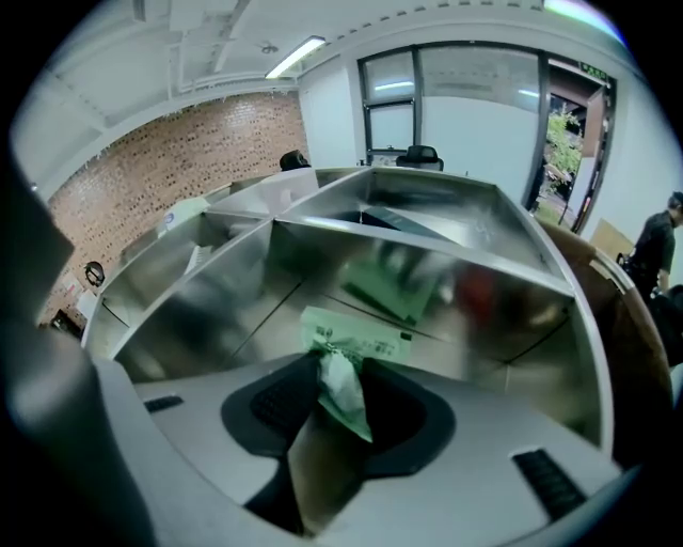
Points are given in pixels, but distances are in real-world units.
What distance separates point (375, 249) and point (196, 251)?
0.930 ft

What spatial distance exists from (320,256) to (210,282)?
0.08m

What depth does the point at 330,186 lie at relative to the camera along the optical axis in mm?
183

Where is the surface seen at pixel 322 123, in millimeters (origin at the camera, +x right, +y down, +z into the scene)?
(-317, -2782, 2373)

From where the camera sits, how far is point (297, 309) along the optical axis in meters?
0.16

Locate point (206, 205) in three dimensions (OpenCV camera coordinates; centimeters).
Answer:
(-28.1, -14.1, 26.9)

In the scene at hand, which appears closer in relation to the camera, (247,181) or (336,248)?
(336,248)

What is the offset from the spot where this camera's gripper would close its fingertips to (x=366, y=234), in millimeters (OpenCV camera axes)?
(23, -76, -12)

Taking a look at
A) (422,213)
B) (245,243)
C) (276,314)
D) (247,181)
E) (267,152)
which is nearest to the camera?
(245,243)

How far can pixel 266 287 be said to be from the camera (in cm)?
14.5

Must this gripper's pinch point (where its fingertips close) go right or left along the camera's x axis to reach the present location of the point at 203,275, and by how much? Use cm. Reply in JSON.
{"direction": "left", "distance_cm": 8.3}

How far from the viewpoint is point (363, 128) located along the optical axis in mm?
2223

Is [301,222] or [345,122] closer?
[301,222]

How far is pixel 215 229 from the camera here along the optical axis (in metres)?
0.24

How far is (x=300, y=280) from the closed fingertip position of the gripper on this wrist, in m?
0.09

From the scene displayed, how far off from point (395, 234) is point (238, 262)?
0.11 meters

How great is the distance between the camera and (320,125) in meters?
2.43

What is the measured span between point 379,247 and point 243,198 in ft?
1.01

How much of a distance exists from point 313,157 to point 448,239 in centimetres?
384.6

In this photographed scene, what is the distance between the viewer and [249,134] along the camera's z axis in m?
2.20

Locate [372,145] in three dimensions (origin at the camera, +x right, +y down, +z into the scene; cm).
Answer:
(58.7, -225.3, 241.3)

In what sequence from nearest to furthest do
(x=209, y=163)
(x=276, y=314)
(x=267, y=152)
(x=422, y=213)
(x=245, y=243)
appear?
(x=245, y=243), (x=276, y=314), (x=422, y=213), (x=209, y=163), (x=267, y=152)

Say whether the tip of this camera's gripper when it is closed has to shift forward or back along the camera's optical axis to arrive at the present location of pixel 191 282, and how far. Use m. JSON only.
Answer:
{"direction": "back", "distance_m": 0.025}

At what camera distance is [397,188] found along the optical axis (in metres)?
0.27

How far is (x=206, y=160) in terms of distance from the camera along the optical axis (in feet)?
6.48

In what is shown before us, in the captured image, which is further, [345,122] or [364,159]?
[364,159]
